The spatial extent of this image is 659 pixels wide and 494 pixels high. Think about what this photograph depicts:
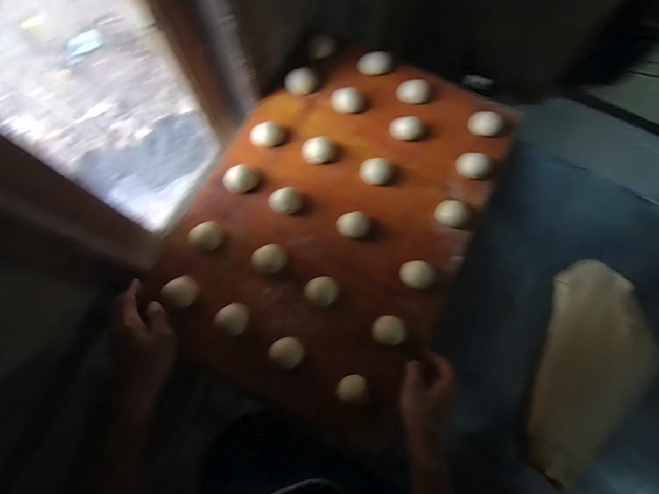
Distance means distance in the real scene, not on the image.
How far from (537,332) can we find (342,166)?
419mm

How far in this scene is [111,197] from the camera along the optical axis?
1.446 meters

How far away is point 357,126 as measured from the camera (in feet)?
1.952

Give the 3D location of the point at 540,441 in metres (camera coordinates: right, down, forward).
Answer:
(0.311, 0.287, 0.511)

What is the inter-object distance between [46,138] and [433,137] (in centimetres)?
178.3

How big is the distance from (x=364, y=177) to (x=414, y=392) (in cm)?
33.0

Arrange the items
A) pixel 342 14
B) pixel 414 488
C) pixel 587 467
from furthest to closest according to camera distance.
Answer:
pixel 342 14 > pixel 587 467 > pixel 414 488

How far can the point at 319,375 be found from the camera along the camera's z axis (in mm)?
524

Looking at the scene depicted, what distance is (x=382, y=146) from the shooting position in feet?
1.931

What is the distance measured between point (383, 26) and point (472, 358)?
949 mm

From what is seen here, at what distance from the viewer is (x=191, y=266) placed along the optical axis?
1.726ft

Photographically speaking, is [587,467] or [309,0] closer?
[587,467]

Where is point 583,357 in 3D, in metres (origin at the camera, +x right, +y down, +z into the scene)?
(0.387, 0.169, 0.528)

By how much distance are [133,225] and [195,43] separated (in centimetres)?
31.2

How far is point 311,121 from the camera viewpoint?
1.946 ft

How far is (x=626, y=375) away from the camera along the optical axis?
0.530 m

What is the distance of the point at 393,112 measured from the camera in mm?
603

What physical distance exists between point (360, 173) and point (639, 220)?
579 mm

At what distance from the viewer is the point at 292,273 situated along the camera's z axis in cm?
54.2

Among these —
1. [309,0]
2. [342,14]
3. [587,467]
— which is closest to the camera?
[587,467]

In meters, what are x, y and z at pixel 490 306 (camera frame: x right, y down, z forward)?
(0.273, 0.101, 0.588)

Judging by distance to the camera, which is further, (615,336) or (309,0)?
(309,0)

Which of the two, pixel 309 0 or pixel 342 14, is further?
pixel 342 14
